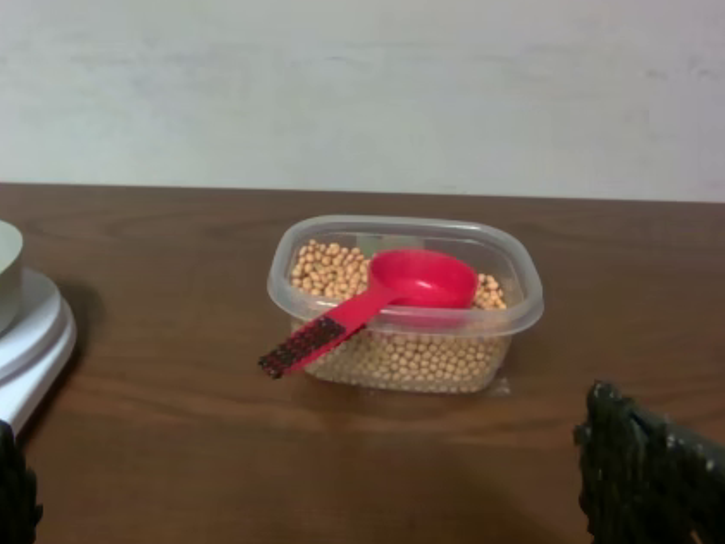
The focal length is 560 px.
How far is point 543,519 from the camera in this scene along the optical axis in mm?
290

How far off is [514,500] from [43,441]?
0.26 m

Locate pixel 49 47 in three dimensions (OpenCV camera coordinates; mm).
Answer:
(-323, -233, 535)

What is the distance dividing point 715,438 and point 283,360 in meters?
0.26

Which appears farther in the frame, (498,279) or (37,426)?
(498,279)

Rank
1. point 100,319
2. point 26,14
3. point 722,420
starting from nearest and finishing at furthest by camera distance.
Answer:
point 722,420, point 100,319, point 26,14

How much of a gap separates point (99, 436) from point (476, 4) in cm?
48.4

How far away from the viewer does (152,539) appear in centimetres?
25.9

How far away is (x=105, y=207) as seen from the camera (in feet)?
1.85

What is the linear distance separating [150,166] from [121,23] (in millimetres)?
151

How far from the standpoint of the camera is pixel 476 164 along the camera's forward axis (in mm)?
611

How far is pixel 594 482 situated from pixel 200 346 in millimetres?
324

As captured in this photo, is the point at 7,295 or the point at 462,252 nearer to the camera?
the point at 7,295

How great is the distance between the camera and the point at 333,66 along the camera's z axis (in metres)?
0.56

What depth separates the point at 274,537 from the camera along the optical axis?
0.874 ft

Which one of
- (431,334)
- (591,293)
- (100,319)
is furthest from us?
(591,293)

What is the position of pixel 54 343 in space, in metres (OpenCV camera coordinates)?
(-0.197, 0.046, 0.335)

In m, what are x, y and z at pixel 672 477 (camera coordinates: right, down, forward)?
(0.039, 0.026, 0.077)

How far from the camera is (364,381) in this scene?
350 millimetres

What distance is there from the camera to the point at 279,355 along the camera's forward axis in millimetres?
263

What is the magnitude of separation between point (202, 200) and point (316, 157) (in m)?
0.13

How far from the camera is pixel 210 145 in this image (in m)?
0.59

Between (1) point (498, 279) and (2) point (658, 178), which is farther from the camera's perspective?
(2) point (658, 178)
